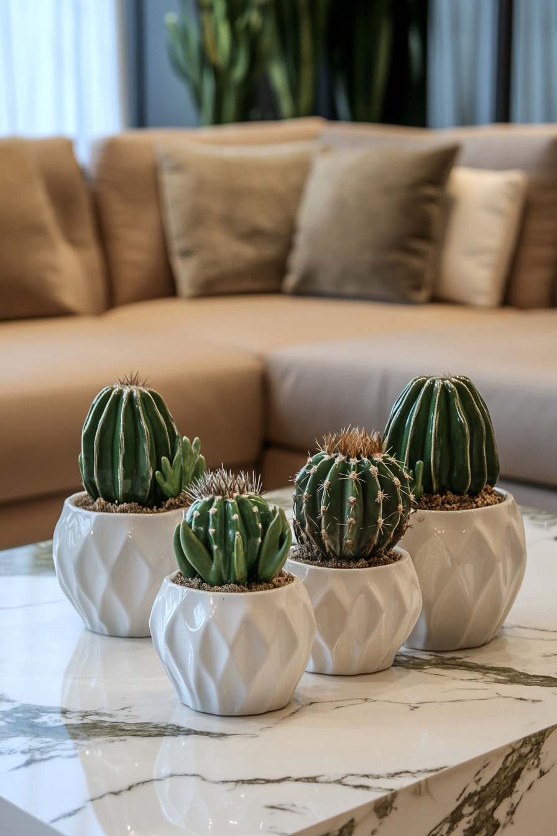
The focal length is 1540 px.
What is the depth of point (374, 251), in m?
4.56
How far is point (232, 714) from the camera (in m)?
2.44
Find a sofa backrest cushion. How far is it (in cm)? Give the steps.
Position in the image: (142, 199)
Endpoints: (105, 249), (317, 117)
Apparent size = √((317 − 105)² + (249 − 117)²) = 250 px
Actual size ≈ 76.7 cm
Depth = focal length × actual size ÷ apparent size = 1540 × 76.7 ÷ 250 = 472.5 cm
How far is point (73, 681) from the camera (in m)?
2.52
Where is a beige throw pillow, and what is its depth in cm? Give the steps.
Position in the image: (370, 224)
Endpoints: (315, 293), (452, 145)
Apparent size = √((452 − 315)² + (293 − 145)²) = 202 px
Actual size ≈ 59.7 cm
Depth = focal length × actual size ÷ apparent size = 1540 × 59.7 ÷ 202 = 455.1 cm
